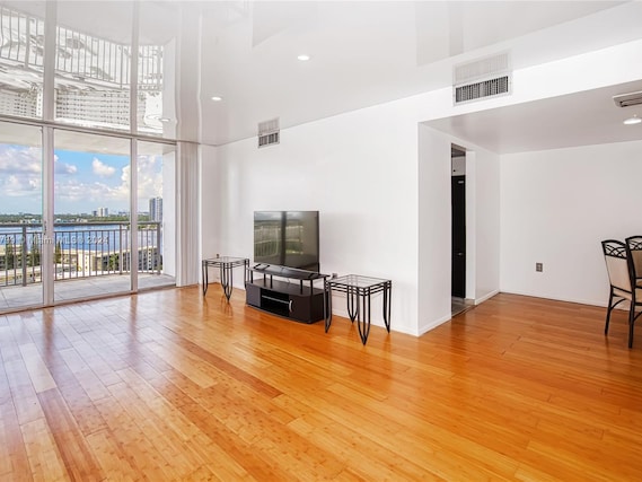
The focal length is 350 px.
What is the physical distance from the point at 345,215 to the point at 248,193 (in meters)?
2.14

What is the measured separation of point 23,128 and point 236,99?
309cm

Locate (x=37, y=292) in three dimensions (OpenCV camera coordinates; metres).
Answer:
(-4.25, 0.78, 5.35)

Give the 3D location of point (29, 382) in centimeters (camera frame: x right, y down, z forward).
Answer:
(-219, 106, 269)

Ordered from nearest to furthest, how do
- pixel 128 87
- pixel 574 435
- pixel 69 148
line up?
1. pixel 574 435
2. pixel 128 87
3. pixel 69 148

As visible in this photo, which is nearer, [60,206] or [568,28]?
[568,28]

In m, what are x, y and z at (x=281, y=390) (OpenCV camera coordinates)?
(-0.29, 1.08, 2.56)

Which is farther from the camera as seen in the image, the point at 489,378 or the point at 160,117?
the point at 160,117

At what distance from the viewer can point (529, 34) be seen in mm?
2371

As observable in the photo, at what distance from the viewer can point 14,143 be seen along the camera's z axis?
16.2ft

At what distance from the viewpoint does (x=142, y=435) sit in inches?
79.9

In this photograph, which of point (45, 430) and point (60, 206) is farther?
point (60, 206)

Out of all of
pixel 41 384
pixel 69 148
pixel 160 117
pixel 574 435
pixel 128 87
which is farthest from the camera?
pixel 69 148

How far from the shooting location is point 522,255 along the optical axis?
5.48m

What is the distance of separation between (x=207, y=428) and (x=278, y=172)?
378 cm

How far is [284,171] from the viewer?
16.8 feet

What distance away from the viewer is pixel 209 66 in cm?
299

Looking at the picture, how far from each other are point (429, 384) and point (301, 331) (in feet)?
5.29

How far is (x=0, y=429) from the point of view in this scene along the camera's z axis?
209 cm

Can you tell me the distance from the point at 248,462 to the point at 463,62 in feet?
10.3

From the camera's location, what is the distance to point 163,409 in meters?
2.30

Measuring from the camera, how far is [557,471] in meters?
1.72

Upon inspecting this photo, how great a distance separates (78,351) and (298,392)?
2191mm
